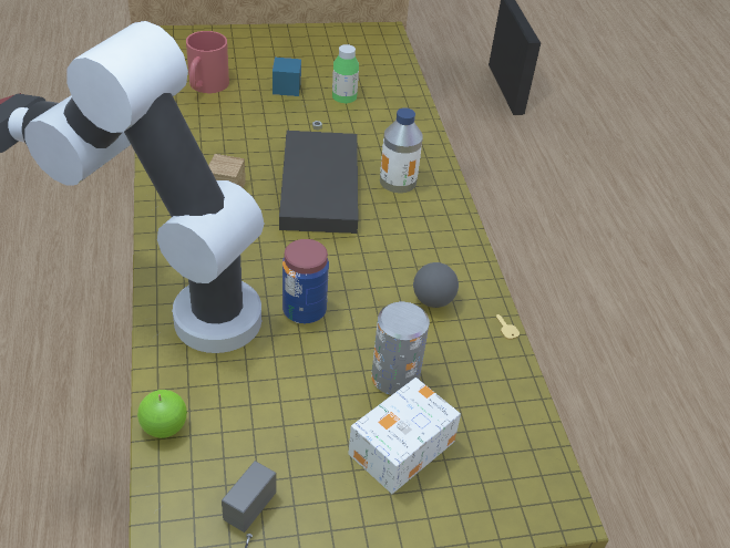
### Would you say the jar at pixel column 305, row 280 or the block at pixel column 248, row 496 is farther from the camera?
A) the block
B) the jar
B

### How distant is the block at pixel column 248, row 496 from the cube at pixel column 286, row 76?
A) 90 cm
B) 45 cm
A

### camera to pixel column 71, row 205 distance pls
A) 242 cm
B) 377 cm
A

